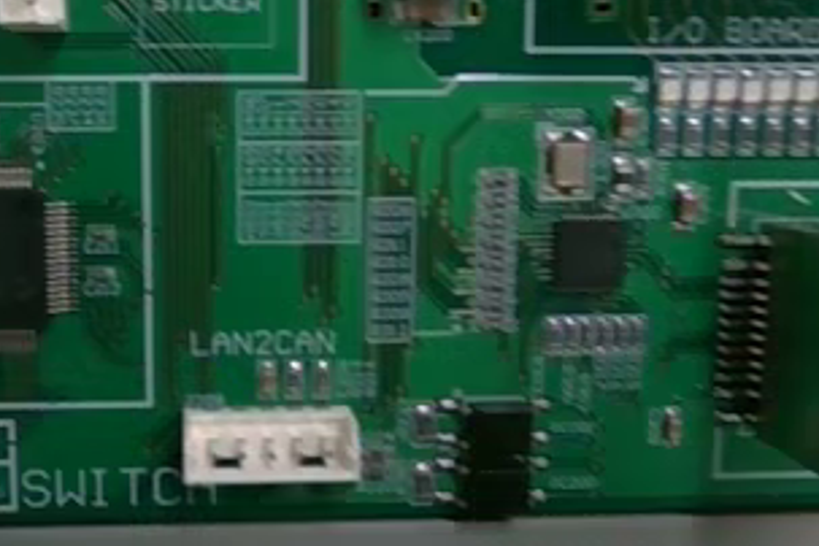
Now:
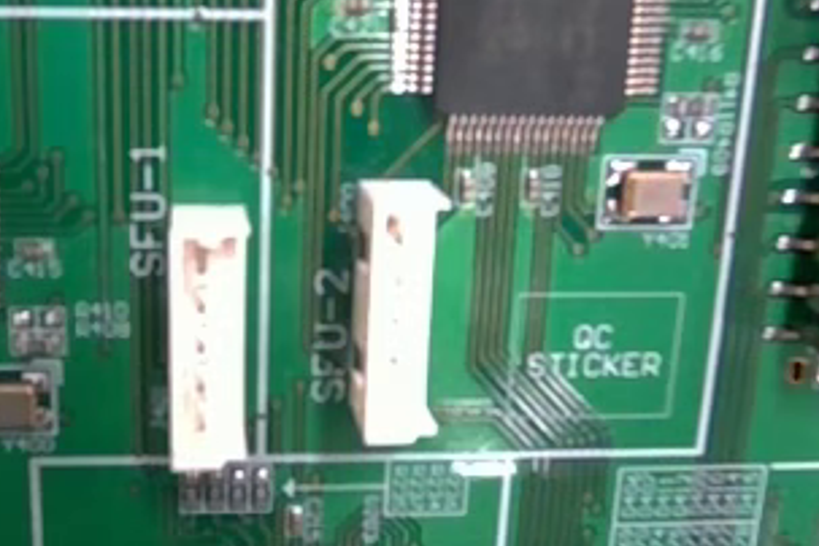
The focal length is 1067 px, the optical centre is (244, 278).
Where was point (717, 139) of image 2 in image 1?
out of view
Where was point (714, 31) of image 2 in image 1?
out of view
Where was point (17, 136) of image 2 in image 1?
out of view
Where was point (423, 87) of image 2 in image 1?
out of view
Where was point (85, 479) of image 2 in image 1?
out of view
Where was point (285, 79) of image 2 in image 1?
out of view
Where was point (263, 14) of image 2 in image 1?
out of view
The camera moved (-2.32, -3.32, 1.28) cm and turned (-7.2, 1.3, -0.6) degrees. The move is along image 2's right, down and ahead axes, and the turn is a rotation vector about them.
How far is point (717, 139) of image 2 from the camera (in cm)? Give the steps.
In image 1: out of view, so can't triangulate
Estimated depth ~ 5.5 cm
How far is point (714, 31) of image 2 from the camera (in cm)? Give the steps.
In image 1: out of view, so can't triangulate
Estimated depth ~ 5.4 cm
